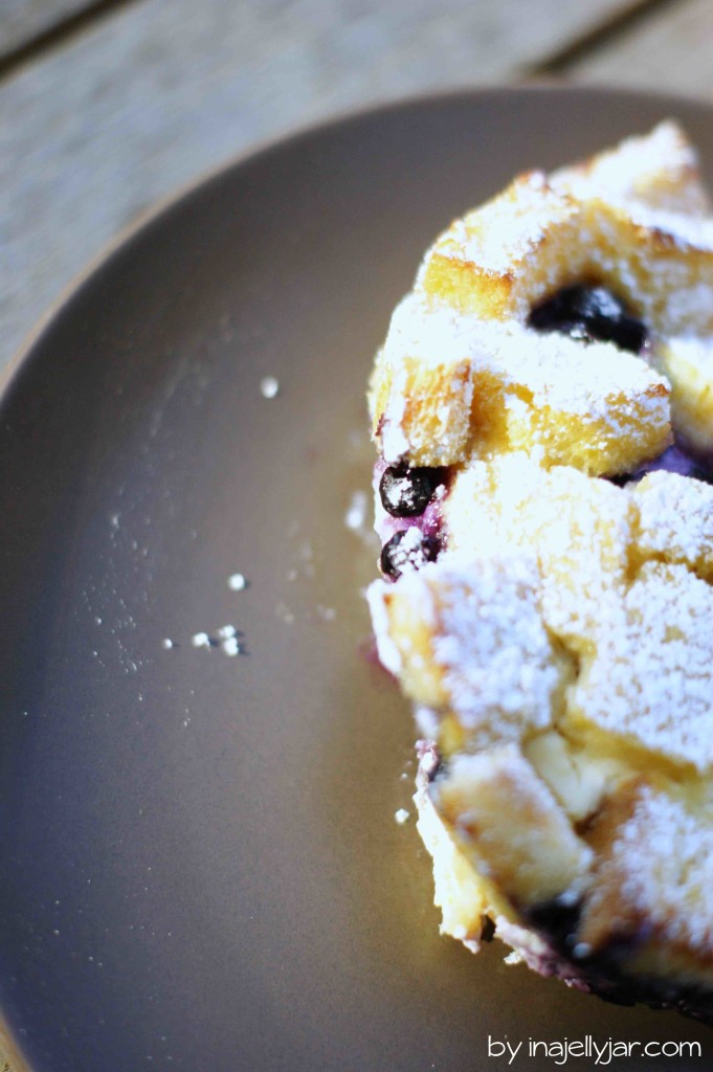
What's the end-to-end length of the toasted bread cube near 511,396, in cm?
5.0
